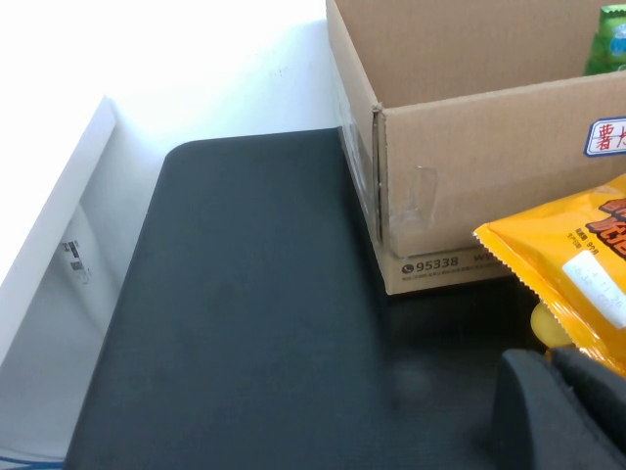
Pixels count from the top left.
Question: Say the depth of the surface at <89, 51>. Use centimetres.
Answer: 58.5 cm

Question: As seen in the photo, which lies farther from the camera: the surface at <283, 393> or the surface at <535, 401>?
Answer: The surface at <283, 393>

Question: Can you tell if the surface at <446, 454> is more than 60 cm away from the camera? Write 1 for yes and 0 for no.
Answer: 0

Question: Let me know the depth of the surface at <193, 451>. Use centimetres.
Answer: 32.6 cm

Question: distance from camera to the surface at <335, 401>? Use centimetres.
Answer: 34.3 cm

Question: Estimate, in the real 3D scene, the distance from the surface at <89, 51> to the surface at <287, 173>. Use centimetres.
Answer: 23.7 cm

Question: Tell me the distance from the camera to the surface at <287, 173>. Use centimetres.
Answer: 53.5 cm

